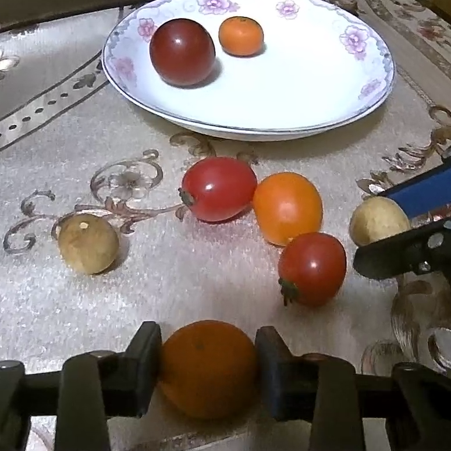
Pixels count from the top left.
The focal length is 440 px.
Which item is narrower across in real life, the small tan fruit at x=89, y=244 or the dark red round fruit at x=180, y=44?
[A] the small tan fruit [B] the dark red round fruit
-> A
In which direction, left or right, would the small tan fruit at x=89, y=244 need to slide to be horizontally centred in this wrist-camera image?
[A] right [B] left
-> A
Keeping the dark red round fruit at x=180, y=44 where it is, which way must the small tan fruit at x=89, y=244 be moved to reach it, right or left?
[A] left [B] right
-> B
To be placed on the small tan fruit at x=89, y=244, does the dark red round fruit at x=180, y=44 have to go down or up in the frame?
[A] up [B] down
-> B
